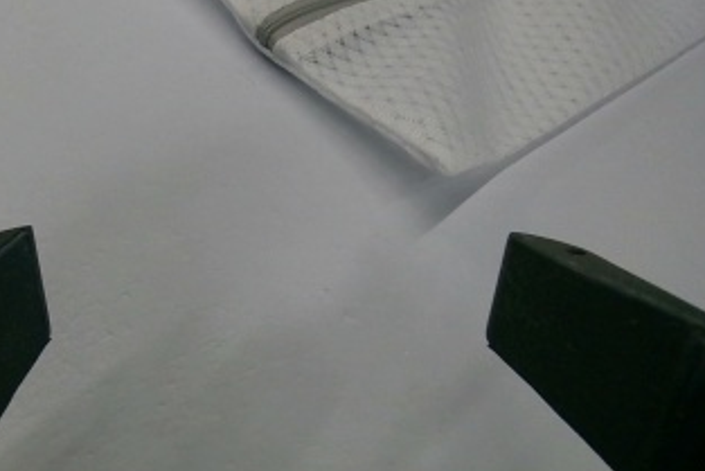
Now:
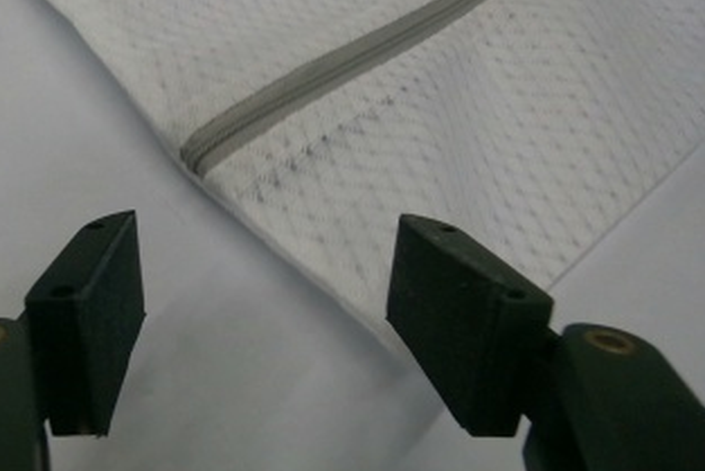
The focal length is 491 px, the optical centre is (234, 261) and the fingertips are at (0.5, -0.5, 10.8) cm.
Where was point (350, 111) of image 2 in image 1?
[388, 12]
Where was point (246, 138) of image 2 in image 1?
[307, 21]
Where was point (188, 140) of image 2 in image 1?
[262, 21]
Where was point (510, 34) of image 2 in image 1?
out of view
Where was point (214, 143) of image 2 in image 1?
[282, 22]
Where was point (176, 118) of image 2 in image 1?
[254, 6]
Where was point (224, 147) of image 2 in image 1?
[290, 25]
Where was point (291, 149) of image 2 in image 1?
[341, 31]
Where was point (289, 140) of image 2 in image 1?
[340, 25]
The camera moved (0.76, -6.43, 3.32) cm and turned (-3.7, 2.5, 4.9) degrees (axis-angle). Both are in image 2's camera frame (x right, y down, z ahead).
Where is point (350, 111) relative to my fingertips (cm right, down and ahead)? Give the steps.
In image 1: (388, 12)
Lens distortion: small
Corrected for the turn = (388, 12) rotated by (3.7, -2.5, -4.9) degrees = (346, -38)
Parallax in y = -38 - 111 = -149 px
Pixels from centre = -38 - 261 = -299 px
Depth = (focal length × move down - pixels from centre × move ahead) / parallax = (491 × (-6.43) - (-299) × 3.32) / (-149) = (-3157.13 - (-992.68)) / (-149) = -2164.45 / (-149) = 14.5 cm
Right of the camera = (x - centre x) × depth / focal length = (350 - 234) × 14.5 / 491 = 3.4 cm
Down from the camera = (y - centre y) × depth / focal length = (111 - 261) × 14.5 / 491 = -4.4 cm
Offset = (right, down, depth) - fingertips = (3.4, -4.4, 14.5) - (0.5, -0.5, 10.8) = (2.9, -3.9, 3.7) cm
Between the fingers? no
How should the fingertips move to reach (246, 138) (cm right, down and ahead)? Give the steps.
In image 1: (307, 21)
Lens distortion: small
Corrected for the turn = (307, 21) rotated by (3.7, -2.5, -4.9) degrees = (265, -23)
Parallax in y = -23 - 138 = -161 px
Pixels from centre = -23 - 261 = -284 px
Depth = (focal length × move down - pixels from centre × move ahead) / parallax = (491 × (-6.43) - (-284) × 3.32) / (-161) = (-3157.13 - (-942.88)) / (-161) = -2214.25 / (-161) = 13.8 cm
Right of the camera = (x - centre x) × depth / focal length = (246 - 234) × 13.8 / 491 = 0.3 cm
Down from the camera = (y - centre y) × depth / focal length = (138 - 261) × 13.8 / 491 = -3.5 cm
Offset = (right, down, depth) - fingertips = (0.3, -3.5, 13.8) - (0.5, -0.5, 10.8) = (-0.2, -3.0, 3.0) cm
Between the fingers? no
